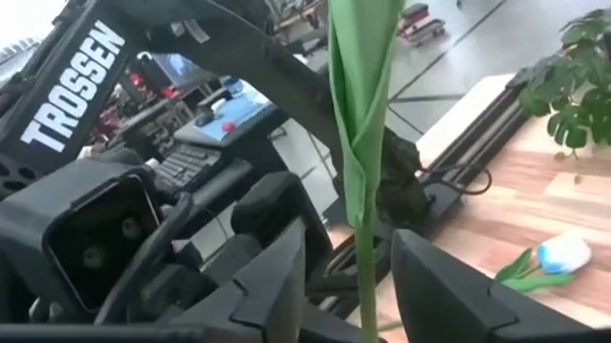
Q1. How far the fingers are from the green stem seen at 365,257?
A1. 11 millimetres.

